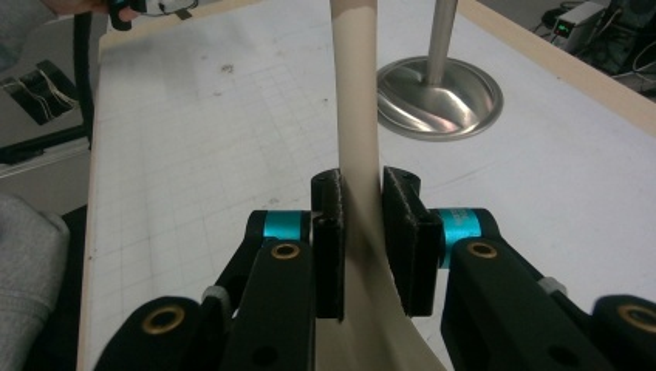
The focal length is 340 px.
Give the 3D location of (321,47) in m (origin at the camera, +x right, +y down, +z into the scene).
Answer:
(-0.009, -0.189, 0.461)

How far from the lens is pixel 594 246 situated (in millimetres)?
247

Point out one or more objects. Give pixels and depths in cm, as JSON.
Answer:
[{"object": "handle", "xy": [356, 116], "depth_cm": 9.2}]

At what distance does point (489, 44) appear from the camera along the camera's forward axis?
426 millimetres

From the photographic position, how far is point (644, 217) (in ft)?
0.844

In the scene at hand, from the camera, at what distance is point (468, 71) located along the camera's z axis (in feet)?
1.251

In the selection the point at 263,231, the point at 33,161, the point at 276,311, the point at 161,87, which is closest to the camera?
the point at 276,311

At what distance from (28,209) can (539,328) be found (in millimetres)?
495

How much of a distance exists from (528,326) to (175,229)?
0.968ft

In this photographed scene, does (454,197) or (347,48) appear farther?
(454,197)

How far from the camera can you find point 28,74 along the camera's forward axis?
4.850 ft

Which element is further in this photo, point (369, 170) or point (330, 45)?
point (330, 45)

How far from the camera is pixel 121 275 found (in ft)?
0.887

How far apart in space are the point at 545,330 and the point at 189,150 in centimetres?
36.0

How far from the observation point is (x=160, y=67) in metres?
0.471

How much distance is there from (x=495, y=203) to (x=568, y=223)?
0.053 meters

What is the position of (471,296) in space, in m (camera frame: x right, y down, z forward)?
(0.025, 0.019, 0.057)

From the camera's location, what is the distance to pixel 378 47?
0.446 m
